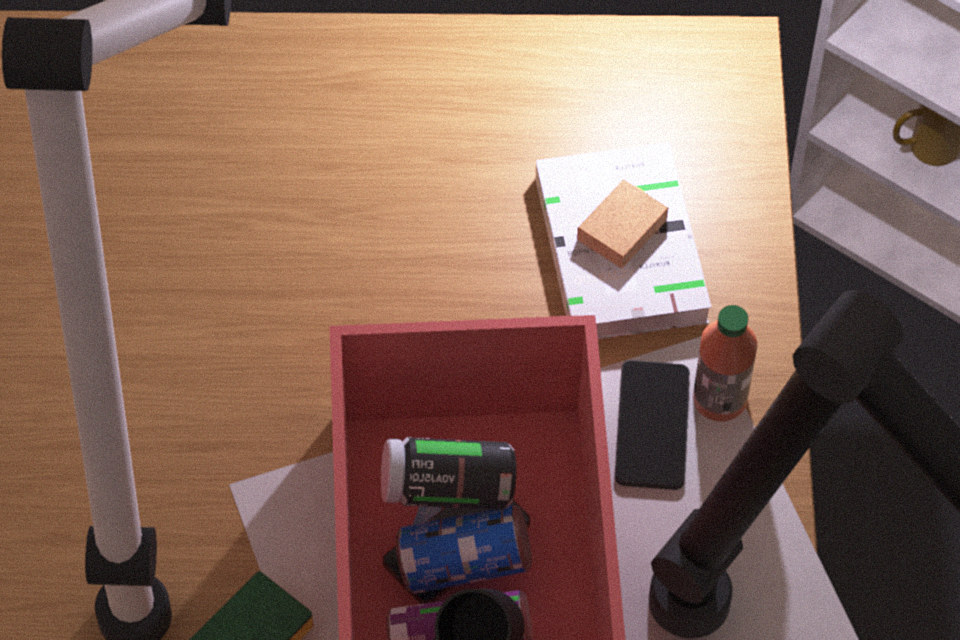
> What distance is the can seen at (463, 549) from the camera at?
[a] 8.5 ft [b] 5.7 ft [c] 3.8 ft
[a]
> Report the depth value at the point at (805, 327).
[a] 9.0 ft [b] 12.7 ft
[b]
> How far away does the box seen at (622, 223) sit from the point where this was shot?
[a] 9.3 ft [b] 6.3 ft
[a]
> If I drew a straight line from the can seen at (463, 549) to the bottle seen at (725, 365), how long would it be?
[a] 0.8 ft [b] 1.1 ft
[b]
